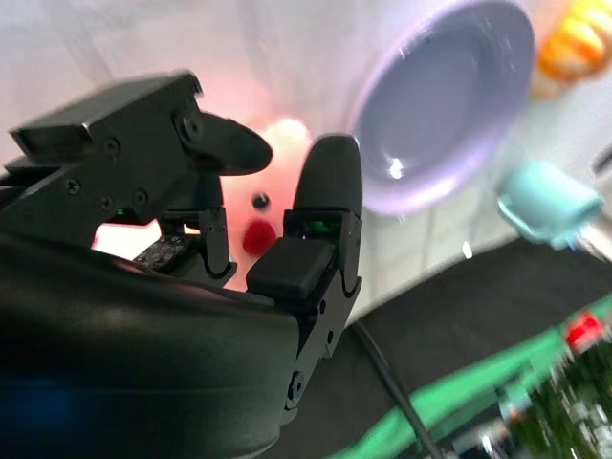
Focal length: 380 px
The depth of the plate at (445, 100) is 345 mm.
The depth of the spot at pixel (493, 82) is 343 mm.
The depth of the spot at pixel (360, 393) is 817 mm.
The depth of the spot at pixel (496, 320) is 882 mm.
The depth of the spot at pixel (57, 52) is 186 mm.
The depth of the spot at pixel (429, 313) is 894 mm.
